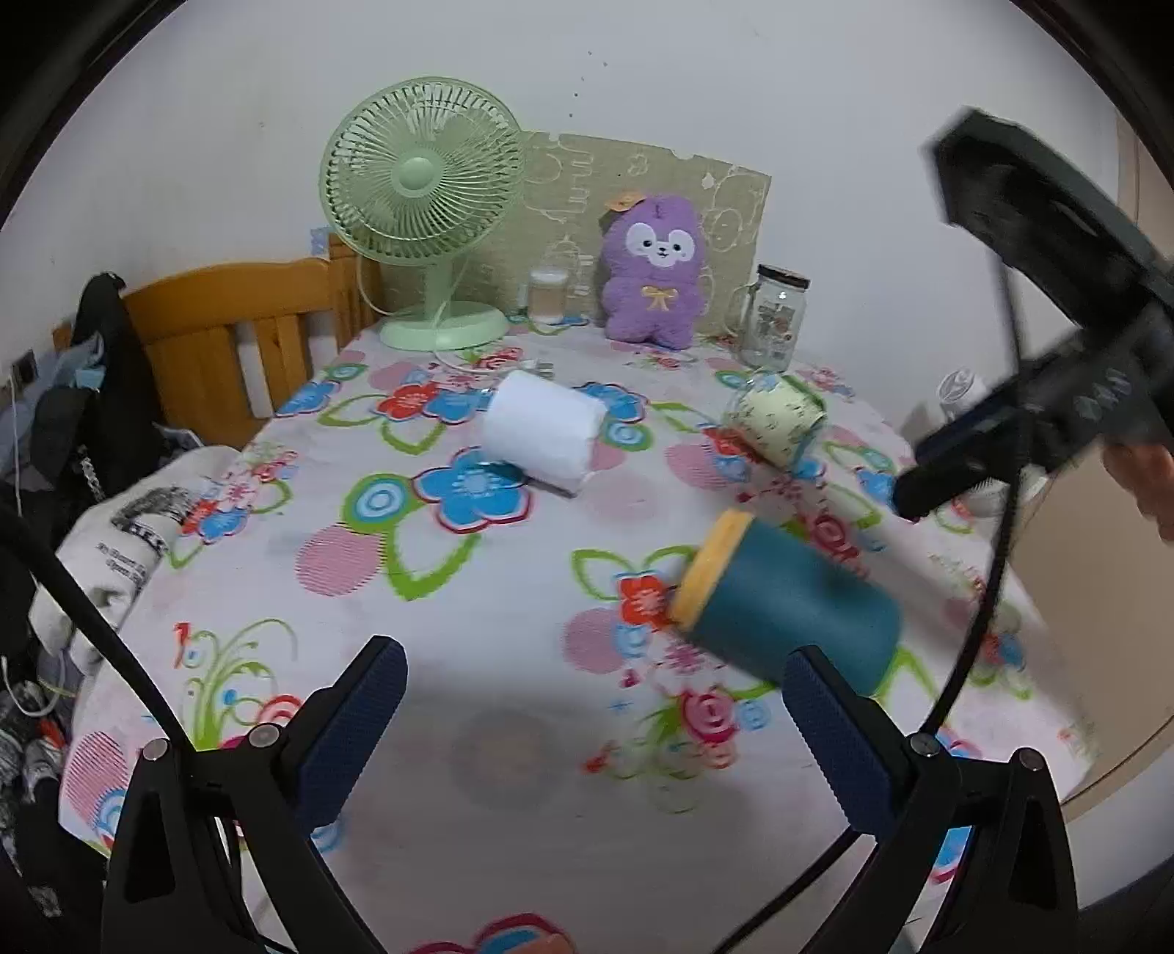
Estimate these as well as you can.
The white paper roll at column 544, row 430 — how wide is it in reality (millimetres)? 75 mm
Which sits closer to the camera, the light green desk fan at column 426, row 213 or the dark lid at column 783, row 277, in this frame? the light green desk fan
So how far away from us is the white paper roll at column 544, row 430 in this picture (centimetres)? 27.1 cm
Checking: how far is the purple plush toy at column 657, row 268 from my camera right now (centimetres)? 51.1 cm
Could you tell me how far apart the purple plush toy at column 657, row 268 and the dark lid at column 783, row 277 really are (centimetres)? 16.1 cm
